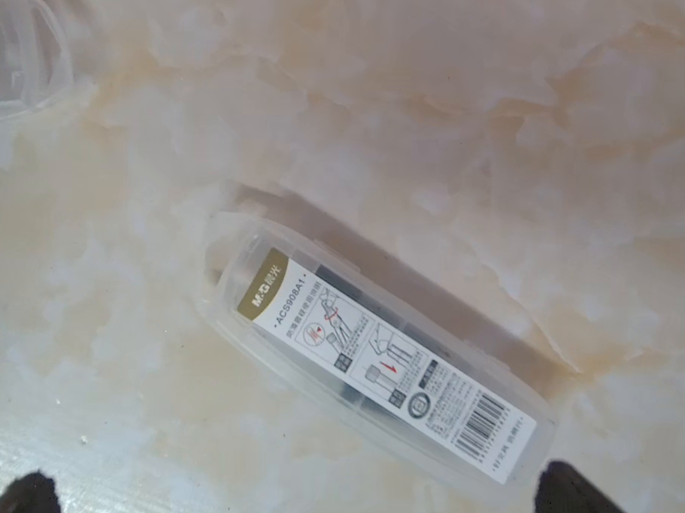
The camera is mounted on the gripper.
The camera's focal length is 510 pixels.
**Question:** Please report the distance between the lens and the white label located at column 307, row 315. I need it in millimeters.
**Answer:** 179 mm

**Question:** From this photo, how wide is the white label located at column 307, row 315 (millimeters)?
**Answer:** 25 mm

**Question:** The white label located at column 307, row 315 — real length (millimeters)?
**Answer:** 113 mm

